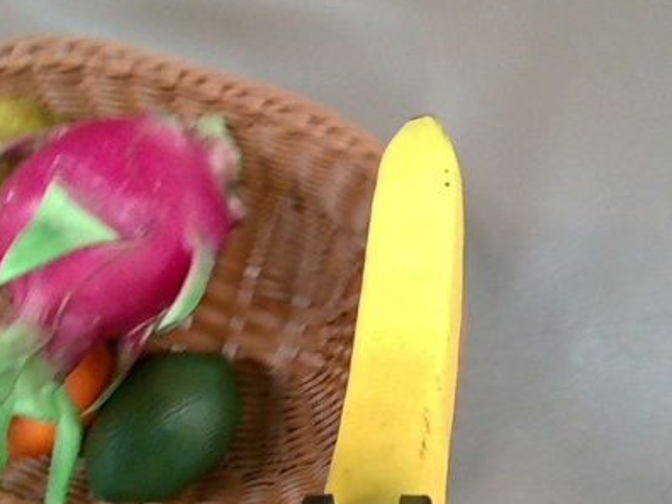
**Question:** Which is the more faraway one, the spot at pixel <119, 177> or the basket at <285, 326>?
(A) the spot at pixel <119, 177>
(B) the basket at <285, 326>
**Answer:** B

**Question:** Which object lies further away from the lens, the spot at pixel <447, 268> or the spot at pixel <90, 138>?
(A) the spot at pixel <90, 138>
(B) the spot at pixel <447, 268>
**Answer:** A

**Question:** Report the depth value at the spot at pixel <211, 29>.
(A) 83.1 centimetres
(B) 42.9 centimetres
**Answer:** B

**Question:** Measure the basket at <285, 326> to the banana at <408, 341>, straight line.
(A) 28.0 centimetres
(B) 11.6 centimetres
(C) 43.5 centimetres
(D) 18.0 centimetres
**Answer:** D

